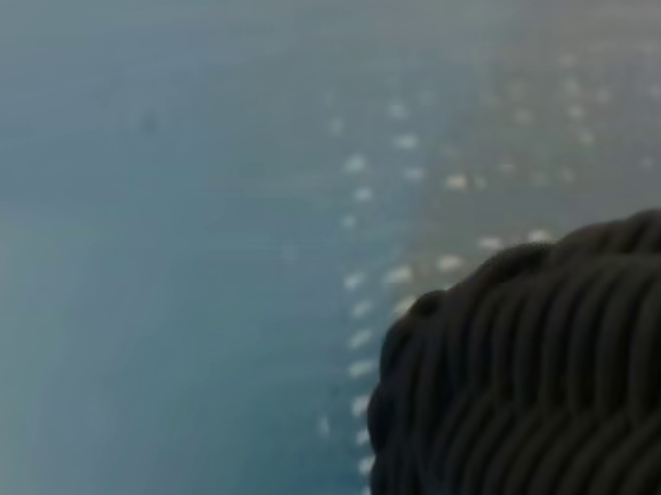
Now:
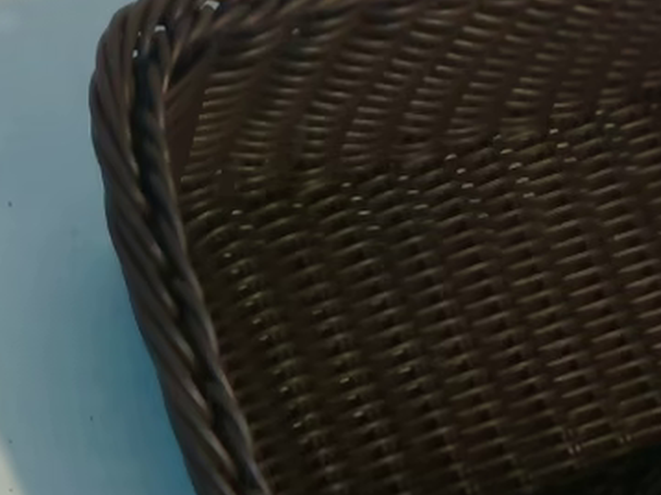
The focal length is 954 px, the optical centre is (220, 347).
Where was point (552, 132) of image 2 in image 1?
out of view
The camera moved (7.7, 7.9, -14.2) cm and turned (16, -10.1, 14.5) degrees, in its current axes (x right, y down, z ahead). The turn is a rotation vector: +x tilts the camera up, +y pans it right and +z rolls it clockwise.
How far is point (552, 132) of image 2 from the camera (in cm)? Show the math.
Same point in image 1: out of view, so can't triangulate
Estimated depth ≈ 36.2 cm
